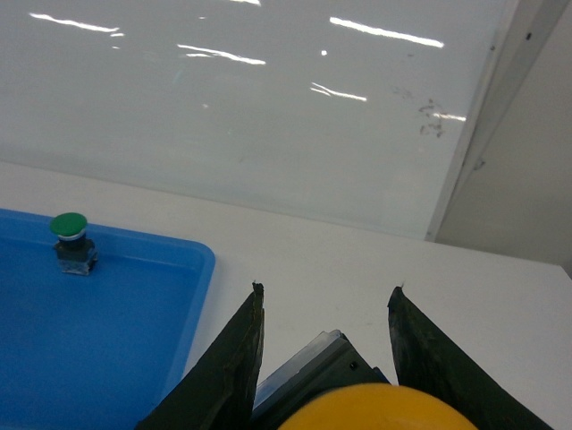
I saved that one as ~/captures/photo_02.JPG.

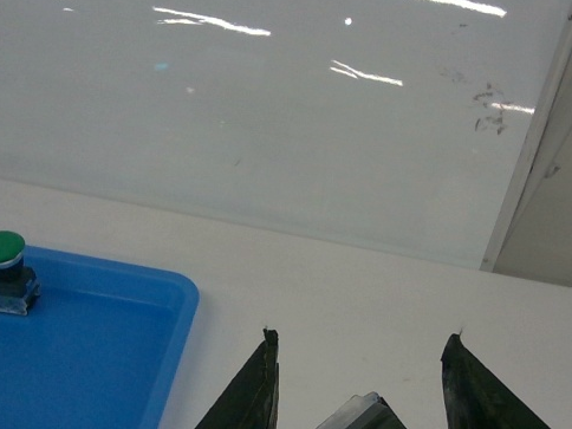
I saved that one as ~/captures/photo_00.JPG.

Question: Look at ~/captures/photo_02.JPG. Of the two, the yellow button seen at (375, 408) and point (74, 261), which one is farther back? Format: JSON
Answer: {"value": "point (74, 261)"}

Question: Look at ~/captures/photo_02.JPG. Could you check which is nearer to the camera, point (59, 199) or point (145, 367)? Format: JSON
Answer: {"value": "point (145, 367)"}

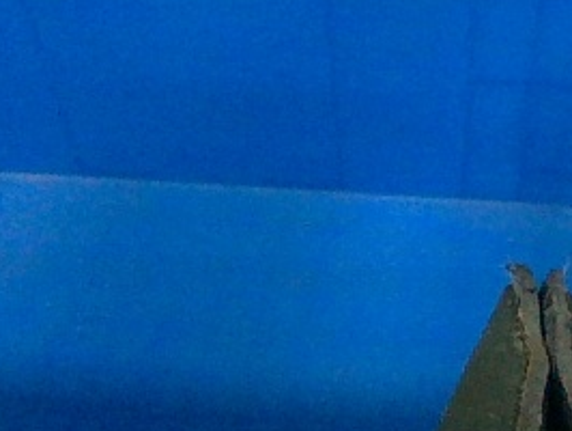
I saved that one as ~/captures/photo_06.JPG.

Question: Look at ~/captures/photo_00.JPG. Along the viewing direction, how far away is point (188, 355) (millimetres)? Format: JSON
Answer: {"value_mm": 449}

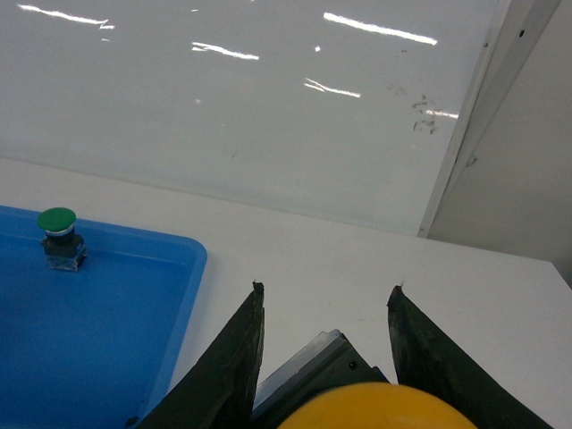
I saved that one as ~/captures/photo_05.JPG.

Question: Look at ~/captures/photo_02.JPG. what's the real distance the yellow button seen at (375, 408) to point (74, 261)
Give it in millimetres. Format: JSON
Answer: {"value_mm": 467}

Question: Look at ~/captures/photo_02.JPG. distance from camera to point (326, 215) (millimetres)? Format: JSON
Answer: {"value_mm": 663}

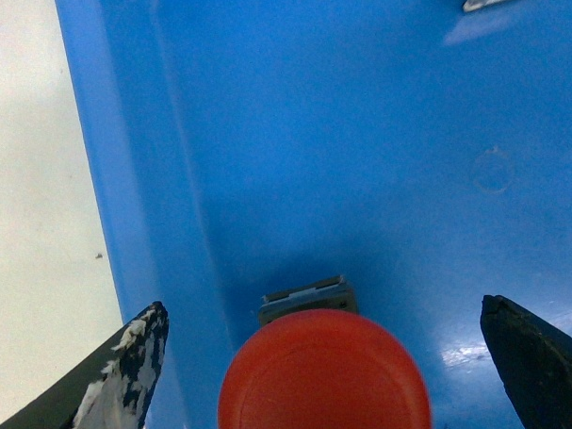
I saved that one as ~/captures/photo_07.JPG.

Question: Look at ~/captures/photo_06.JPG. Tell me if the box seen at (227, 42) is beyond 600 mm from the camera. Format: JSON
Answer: {"value": false}

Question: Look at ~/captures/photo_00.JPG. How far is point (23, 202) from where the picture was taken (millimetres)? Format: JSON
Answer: {"value_mm": 598}

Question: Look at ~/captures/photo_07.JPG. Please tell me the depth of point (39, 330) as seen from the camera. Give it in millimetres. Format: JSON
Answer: {"value_mm": 148}

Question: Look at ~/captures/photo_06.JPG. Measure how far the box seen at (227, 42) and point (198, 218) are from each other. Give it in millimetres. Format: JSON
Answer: {"value_mm": 100}

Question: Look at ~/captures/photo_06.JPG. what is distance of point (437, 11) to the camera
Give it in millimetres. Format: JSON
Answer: {"value_mm": 371}

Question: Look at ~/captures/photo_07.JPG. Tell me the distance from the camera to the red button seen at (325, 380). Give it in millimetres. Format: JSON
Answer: {"value_mm": 70}

